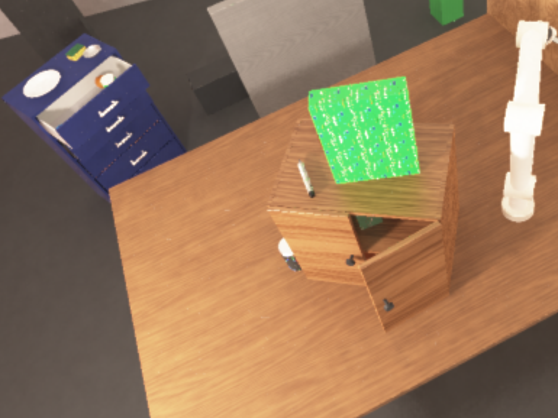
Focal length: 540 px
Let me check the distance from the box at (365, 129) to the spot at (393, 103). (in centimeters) Around 10 centimeters.
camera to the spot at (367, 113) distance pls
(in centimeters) Around 114 centimeters.
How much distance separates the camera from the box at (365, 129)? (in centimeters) Around 118 centimeters.
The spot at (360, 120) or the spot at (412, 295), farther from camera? The spot at (412, 295).
